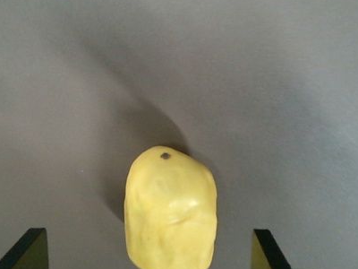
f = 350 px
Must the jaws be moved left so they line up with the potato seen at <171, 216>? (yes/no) no
